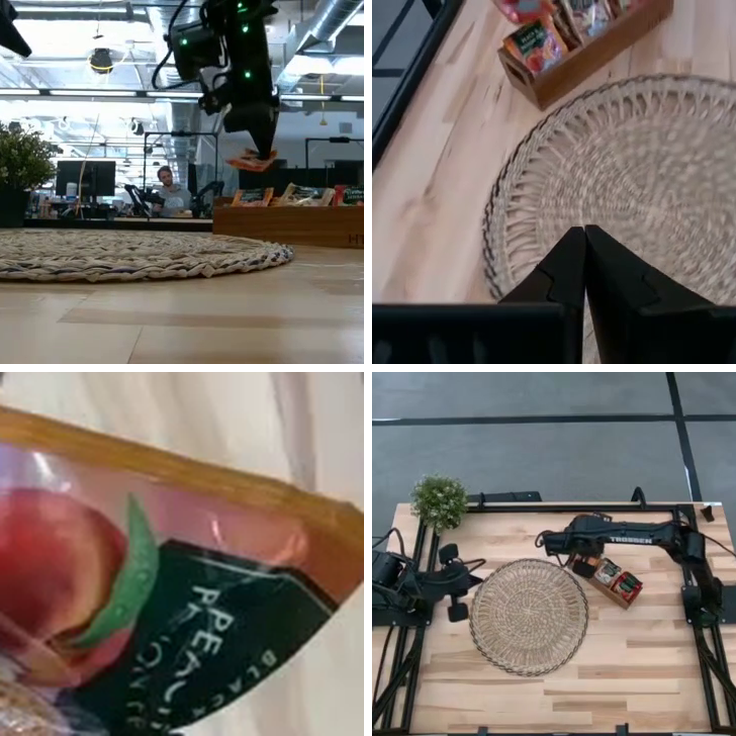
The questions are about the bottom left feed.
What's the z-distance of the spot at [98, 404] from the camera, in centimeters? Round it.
About 24 cm.

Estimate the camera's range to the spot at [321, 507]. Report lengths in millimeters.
About 101 mm.

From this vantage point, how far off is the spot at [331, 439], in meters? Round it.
About 0.31 m.

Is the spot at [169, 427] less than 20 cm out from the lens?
No.

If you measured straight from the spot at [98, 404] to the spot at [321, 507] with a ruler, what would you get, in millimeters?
About 153 mm.

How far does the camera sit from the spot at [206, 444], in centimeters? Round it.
About 27 cm.

